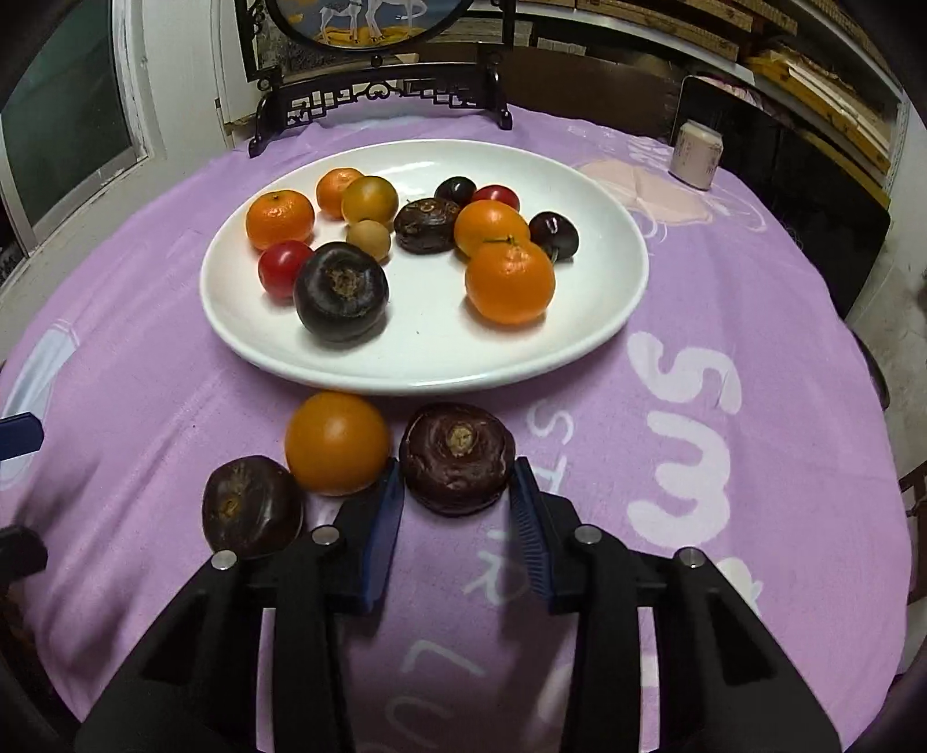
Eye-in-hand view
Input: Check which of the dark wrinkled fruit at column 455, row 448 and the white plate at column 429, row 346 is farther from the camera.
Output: The white plate
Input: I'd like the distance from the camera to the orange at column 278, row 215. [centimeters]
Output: Roughly 17.5 cm
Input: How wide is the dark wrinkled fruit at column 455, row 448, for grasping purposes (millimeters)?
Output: Roughly 37 mm
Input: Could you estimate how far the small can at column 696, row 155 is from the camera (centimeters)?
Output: Roughly 31.1 cm
